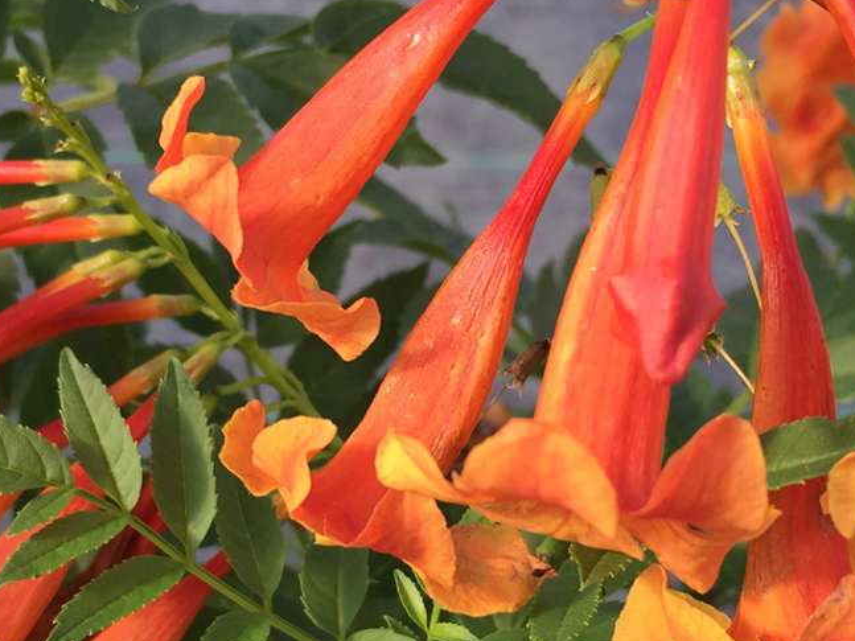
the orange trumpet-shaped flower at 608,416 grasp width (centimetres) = 3.0
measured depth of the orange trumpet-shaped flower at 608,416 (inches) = 8.1
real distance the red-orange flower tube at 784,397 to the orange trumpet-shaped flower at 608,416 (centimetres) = 2.2
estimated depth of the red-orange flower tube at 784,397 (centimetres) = 22.1
